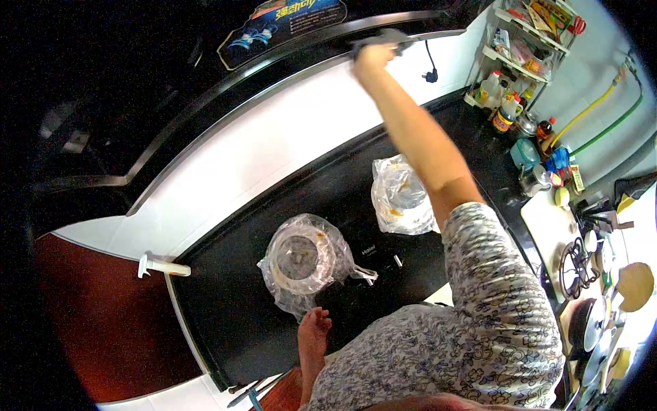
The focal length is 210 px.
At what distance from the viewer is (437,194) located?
0.260 metres

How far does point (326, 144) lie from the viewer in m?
0.669

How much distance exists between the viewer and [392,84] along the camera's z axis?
257mm

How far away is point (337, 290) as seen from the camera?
0.653m

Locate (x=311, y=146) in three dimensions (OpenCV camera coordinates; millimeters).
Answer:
(-133, -206, 655)

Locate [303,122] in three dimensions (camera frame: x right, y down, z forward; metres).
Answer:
(-0.142, -0.257, 0.574)

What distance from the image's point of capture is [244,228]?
2.447 feet

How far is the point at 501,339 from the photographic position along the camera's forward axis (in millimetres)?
106

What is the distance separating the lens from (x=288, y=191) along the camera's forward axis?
0.738m

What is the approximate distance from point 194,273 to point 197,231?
245 mm

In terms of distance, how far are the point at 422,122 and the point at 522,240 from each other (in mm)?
731

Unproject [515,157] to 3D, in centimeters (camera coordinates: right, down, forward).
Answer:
(71.5, -22.7, 68.9)

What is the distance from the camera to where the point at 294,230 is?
666 millimetres

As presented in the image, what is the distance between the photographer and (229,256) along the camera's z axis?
0.761 metres
